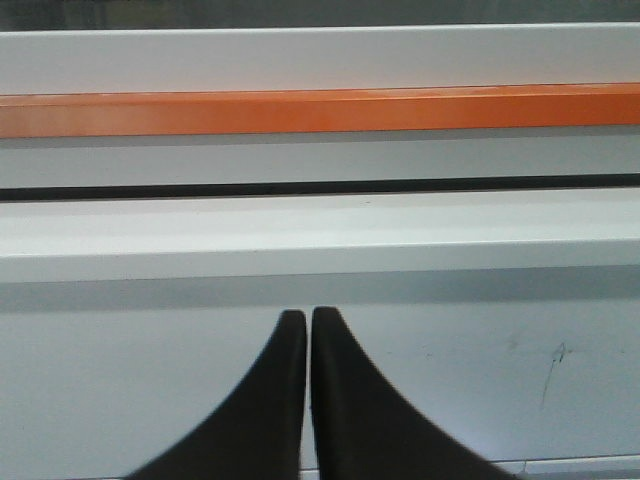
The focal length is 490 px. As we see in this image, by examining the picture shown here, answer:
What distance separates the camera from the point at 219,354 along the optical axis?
33.1 centimetres

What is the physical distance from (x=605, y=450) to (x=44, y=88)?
18.90 inches

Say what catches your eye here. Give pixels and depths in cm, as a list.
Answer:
- white ledge (320, 235): 29.9 cm

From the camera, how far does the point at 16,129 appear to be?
29.7cm

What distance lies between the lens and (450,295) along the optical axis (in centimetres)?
32.0

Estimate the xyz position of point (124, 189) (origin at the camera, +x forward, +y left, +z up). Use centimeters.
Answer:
(33.9, 12.7, 2.2)

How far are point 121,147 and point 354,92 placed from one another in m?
0.156

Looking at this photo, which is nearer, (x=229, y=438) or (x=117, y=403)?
(x=229, y=438)

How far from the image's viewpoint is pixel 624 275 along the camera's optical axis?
1.043ft

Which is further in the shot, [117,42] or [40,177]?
[40,177]

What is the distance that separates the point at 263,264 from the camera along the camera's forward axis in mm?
296

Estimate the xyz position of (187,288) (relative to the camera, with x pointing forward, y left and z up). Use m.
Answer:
(0.308, 0.076, -0.042)

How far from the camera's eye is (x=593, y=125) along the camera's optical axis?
30.9 cm

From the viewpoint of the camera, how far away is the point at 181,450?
64 mm

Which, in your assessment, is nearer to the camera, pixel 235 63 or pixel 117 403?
pixel 235 63

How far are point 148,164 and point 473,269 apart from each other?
0.734ft

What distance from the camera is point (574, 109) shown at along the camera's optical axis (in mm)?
302

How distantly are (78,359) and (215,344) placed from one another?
0.309 ft
